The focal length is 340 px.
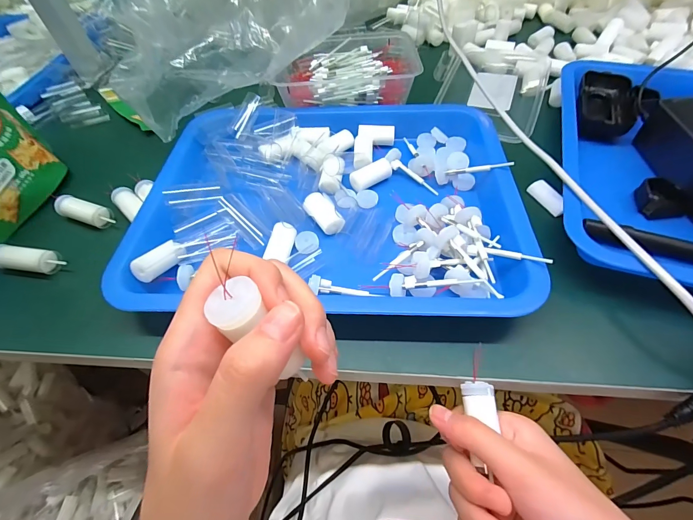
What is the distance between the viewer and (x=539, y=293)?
0.232 meters

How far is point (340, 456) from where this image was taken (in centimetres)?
38.9

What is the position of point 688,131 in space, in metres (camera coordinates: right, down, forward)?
(0.299, -0.113, 0.297)

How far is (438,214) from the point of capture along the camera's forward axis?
0.288 meters

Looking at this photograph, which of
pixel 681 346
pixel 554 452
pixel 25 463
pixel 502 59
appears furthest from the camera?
pixel 25 463

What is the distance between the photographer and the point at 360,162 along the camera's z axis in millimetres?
353

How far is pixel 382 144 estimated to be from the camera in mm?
373

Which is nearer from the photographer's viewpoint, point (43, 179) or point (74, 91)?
point (43, 179)

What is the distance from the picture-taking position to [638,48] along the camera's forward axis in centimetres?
47.3

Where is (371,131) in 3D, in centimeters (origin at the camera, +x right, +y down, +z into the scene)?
(2.7, -14.1, 37.3)

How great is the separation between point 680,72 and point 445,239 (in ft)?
1.290

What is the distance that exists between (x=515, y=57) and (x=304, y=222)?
38.9 centimetres

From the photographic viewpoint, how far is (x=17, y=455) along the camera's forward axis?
57.0cm

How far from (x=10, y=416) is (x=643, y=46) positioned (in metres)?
1.124

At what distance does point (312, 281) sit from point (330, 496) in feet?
0.794

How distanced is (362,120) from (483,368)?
28.3 centimetres

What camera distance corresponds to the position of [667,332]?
9.43 inches

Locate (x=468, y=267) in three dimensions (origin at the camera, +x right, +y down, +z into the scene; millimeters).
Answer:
(94, 6, 260)

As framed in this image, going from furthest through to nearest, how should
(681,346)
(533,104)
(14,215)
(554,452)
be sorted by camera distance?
(533,104) → (14,215) → (681,346) → (554,452)

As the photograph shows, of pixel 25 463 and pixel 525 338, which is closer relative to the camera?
pixel 525 338

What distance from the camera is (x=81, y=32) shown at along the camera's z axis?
1.595 ft

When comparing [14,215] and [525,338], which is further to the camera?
[14,215]
